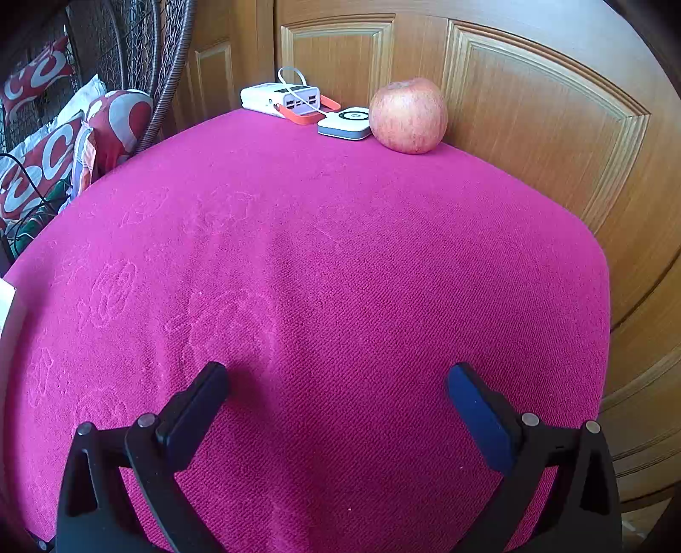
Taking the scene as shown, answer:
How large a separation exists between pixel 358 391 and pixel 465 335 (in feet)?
0.206

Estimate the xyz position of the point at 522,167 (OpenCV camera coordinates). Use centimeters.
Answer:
(21.1, -13.6, 22.2)

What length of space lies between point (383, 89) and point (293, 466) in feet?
0.996

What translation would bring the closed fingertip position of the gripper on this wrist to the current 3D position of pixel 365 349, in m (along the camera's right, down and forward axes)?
(0.012, -0.007, -0.008)

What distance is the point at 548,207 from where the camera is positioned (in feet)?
0.656

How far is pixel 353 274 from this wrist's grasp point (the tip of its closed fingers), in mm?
48

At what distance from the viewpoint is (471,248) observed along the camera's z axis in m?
0.161

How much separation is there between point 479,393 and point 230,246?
0.526 feet

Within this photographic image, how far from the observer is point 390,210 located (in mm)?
182

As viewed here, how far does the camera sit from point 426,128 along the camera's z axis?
0.206 meters

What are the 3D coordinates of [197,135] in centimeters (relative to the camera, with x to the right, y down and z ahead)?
(-21.0, -22.7, 30.2)

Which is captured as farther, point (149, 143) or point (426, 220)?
point (149, 143)

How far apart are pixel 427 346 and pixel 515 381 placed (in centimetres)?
5.4

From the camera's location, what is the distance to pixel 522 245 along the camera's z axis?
0.164 meters

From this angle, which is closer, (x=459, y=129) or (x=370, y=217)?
(x=370, y=217)

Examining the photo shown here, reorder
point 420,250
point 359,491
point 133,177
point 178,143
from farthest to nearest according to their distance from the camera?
1. point 178,143
2. point 133,177
3. point 420,250
4. point 359,491

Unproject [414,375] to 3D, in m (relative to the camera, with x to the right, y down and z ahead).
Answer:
(0.035, 0.041, 0.113)

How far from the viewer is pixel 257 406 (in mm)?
103

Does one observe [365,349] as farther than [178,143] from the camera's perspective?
No

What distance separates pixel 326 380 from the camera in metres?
0.112

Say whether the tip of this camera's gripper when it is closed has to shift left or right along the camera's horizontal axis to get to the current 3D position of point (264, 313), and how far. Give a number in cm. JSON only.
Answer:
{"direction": "left", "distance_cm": 3.9}

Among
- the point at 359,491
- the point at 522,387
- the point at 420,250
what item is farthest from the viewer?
the point at 420,250

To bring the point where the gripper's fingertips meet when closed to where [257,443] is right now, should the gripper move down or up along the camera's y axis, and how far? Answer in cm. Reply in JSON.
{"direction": "down", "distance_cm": 3.0}

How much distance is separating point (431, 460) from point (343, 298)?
0.300ft

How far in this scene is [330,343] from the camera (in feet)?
0.402

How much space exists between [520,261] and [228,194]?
0.770ft

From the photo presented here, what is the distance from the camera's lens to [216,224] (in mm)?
175
